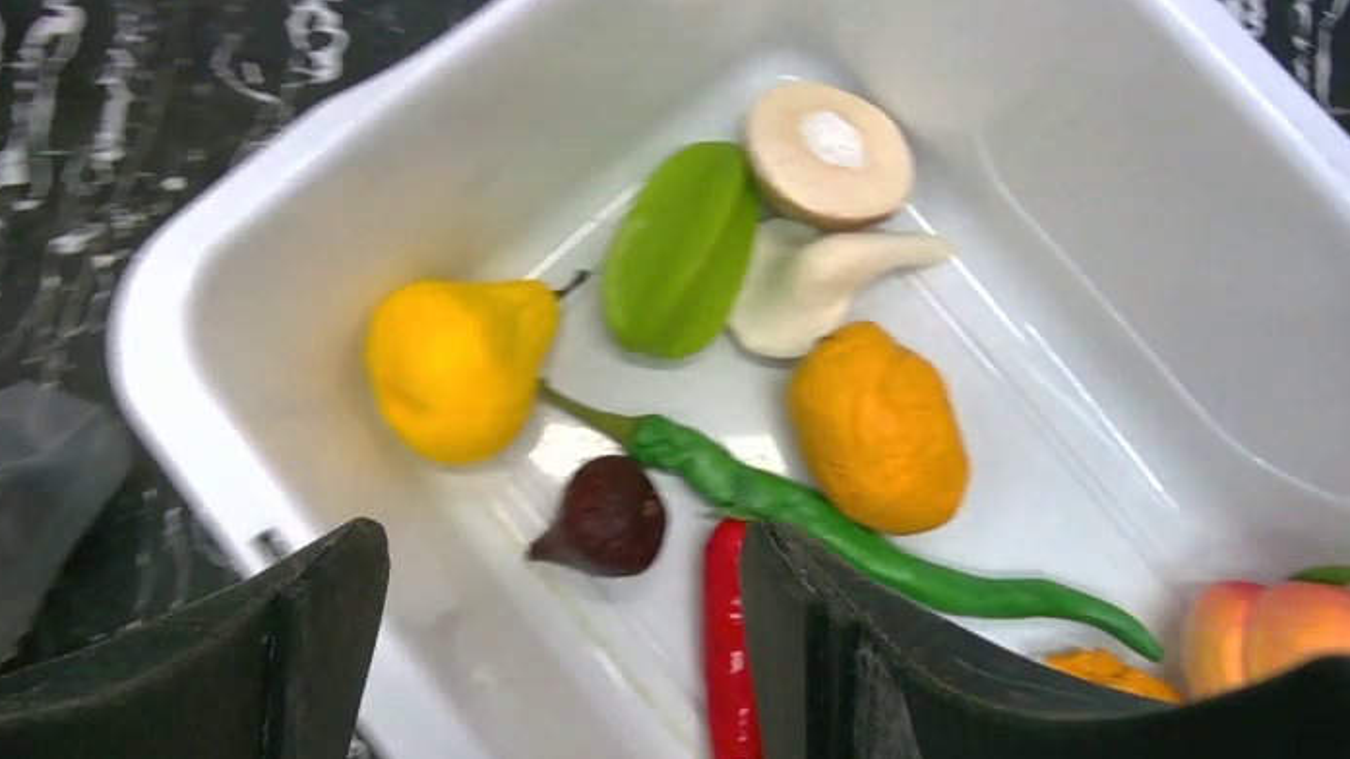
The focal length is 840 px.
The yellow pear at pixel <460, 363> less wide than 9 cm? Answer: yes
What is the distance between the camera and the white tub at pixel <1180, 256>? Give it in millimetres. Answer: Maybe 296 mm.
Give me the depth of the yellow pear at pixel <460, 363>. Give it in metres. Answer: It's roughly 0.313 m from the lens.
